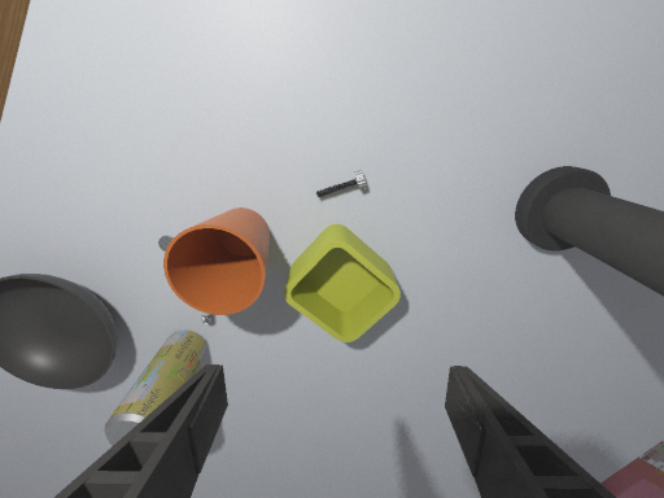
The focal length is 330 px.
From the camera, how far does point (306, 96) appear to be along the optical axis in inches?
12.51

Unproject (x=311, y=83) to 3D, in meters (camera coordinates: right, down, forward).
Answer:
(-0.019, -0.159, 0.313)

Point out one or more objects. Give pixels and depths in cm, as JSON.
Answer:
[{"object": "coin", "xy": [165, 241], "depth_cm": 37.2}, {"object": "bolt", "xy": [344, 184], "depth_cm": 33.9}, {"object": "bowl", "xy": [53, 332], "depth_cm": 41.6}, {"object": "can", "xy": [157, 381], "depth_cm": 33.6}, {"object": "cup", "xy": [219, 262], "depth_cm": 35.1}, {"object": "bin", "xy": [341, 284], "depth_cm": 39.3}]

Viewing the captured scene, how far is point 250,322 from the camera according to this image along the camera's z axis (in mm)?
416

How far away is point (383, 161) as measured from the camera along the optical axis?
34.1cm

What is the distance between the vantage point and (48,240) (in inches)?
14.68

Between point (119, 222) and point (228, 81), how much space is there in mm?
198

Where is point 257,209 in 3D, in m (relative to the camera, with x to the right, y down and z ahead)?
(-0.082, -0.044, 0.360)

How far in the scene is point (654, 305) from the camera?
40.9 centimetres

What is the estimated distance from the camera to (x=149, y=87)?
314 millimetres

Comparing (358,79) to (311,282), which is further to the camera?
(311,282)

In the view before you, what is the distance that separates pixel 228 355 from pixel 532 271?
0.40 meters

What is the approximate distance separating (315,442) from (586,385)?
1.309 feet

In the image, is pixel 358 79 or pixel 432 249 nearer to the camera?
pixel 358 79

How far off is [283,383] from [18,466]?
0.46m

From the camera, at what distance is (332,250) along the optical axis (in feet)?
1.23

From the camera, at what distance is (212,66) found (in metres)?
0.31

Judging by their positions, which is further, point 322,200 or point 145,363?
point 145,363
